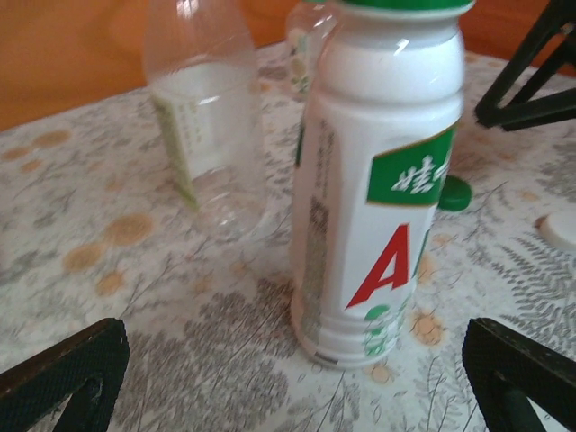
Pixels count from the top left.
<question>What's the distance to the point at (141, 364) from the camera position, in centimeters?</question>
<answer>Depth: 21 centimeters.</answer>
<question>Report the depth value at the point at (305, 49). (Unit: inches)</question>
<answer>The depth is 16 inches.</answer>
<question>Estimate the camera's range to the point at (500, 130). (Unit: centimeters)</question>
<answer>That's 40 centimeters.</answer>
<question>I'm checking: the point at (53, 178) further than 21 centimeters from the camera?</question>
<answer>Yes</answer>
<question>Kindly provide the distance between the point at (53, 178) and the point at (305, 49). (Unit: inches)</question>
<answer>Approximately 12 inches.</answer>
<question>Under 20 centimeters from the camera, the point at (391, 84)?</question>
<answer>Yes</answer>
